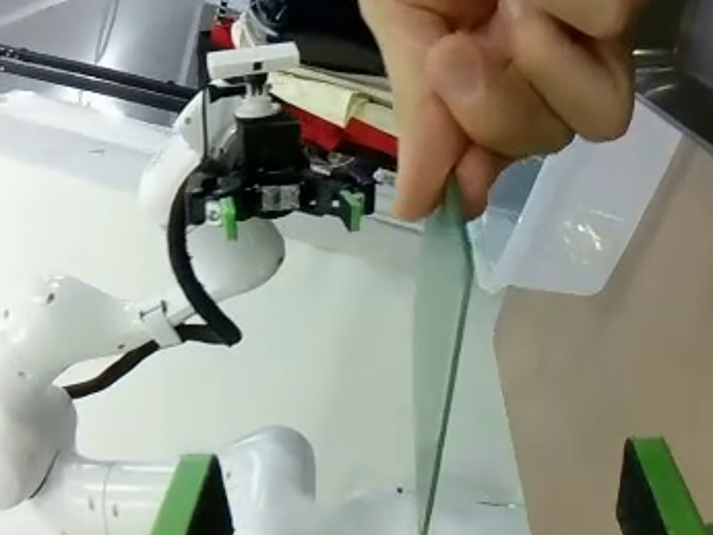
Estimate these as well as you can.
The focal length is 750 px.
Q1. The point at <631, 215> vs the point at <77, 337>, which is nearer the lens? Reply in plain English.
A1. That's the point at <631, 215>.

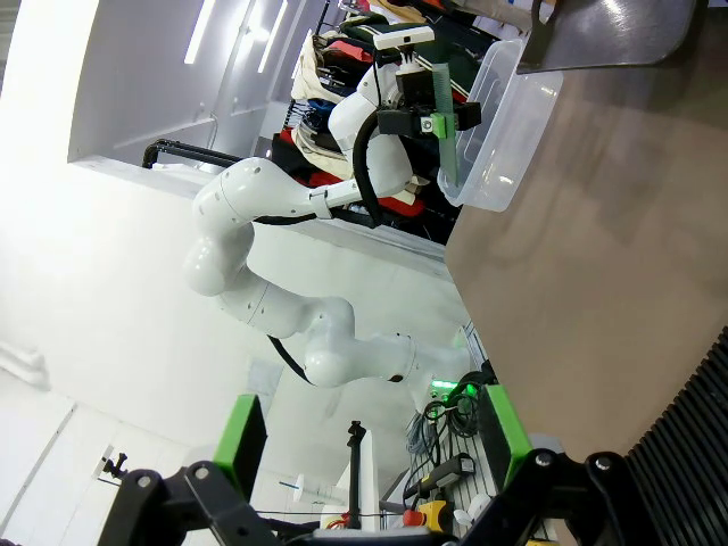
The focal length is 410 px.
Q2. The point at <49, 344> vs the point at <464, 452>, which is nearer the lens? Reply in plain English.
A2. That's the point at <464, 452>.

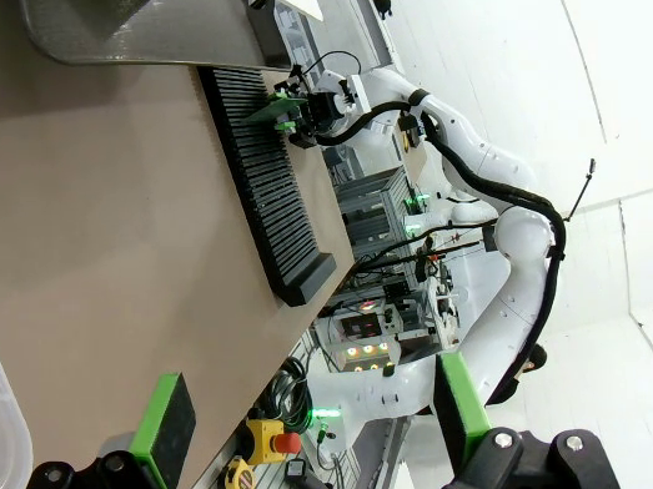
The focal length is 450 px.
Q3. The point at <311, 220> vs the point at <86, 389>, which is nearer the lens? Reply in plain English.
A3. That's the point at <86, 389>.

